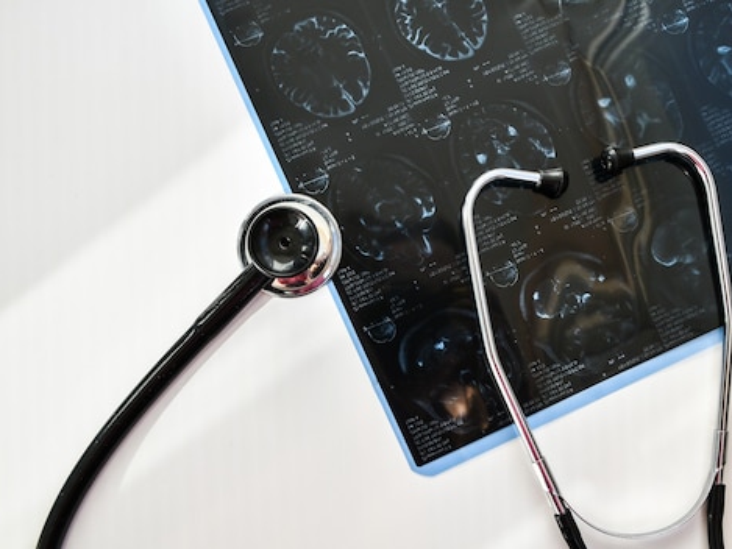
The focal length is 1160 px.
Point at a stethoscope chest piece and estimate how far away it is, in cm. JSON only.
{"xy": [291, 244], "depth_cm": 50.1}
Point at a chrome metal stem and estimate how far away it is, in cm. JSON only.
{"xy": [489, 331], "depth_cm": 52.3}
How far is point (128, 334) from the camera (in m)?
0.541
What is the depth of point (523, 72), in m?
0.554
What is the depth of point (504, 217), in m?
0.550
